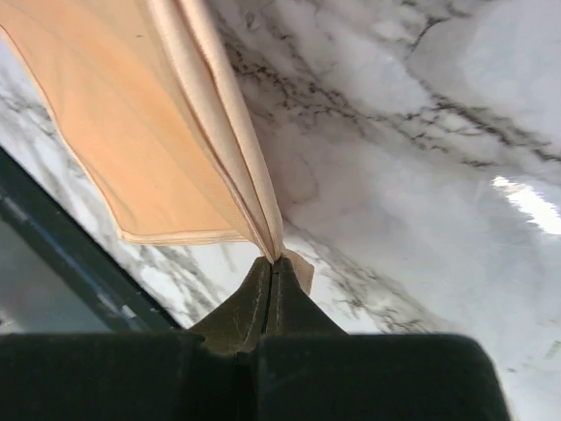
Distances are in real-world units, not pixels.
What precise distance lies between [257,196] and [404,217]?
79mm

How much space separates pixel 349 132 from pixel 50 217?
0.358 metres

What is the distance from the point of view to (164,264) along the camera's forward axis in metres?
0.318

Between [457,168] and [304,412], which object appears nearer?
[304,412]

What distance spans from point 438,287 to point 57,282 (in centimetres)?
47.1

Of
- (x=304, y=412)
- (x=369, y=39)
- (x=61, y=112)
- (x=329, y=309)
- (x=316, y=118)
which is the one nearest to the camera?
(x=304, y=412)

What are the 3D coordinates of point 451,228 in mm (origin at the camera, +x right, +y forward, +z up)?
(76, 166, -8)

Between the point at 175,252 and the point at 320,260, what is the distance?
0.436 feet

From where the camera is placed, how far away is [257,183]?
132mm

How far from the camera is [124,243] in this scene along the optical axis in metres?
0.338

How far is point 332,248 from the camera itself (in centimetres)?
20.9

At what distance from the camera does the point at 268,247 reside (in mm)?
136

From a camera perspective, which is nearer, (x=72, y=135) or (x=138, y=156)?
(x=138, y=156)

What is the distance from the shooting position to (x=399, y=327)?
211 mm

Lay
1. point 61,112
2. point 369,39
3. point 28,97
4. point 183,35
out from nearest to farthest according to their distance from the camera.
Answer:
point 183,35
point 369,39
point 61,112
point 28,97

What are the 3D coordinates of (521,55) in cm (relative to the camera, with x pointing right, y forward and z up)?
(8.0, 12.3, 5.1)

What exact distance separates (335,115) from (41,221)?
14.89 inches

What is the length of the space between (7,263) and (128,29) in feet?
1.705

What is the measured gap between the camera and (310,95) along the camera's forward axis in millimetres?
171

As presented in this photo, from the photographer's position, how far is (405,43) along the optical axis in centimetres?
14.0

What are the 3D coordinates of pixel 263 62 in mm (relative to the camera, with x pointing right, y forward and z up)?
(-8, 176, 68)

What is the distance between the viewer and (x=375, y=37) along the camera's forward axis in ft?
0.475

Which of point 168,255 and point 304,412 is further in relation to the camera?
point 168,255
